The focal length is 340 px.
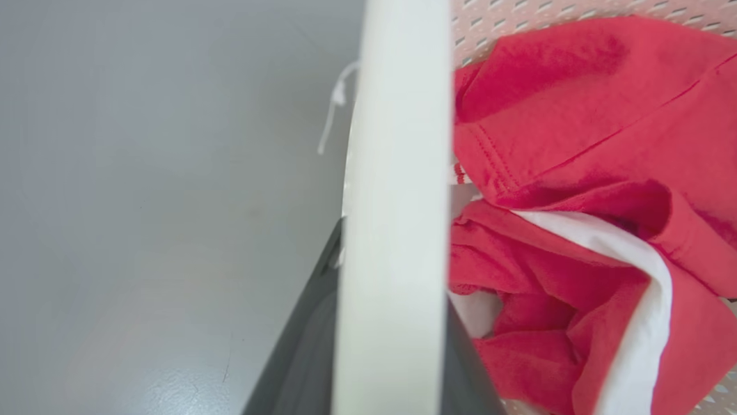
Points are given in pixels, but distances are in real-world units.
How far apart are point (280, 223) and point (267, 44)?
149 millimetres

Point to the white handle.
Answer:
[398, 177]

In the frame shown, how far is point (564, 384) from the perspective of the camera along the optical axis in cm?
14.7

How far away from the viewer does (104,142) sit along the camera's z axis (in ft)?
0.756

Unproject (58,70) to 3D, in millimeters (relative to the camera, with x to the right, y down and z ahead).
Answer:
(-213, -94, 221)

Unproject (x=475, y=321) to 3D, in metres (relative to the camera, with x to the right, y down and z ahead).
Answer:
(0.057, 0.060, 0.182)

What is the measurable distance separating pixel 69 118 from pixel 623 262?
329mm

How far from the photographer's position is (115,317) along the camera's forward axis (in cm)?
22.6

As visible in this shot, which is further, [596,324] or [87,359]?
[87,359]

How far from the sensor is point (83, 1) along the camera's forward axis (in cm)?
22.5

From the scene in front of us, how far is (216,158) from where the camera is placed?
0.244 m

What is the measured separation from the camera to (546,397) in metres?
0.151

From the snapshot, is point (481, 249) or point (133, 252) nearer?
point (481, 249)

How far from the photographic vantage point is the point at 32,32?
0.216m

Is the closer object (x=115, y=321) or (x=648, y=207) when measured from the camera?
(x=648, y=207)

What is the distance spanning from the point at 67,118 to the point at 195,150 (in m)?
0.087

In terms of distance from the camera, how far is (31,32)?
0.216 m
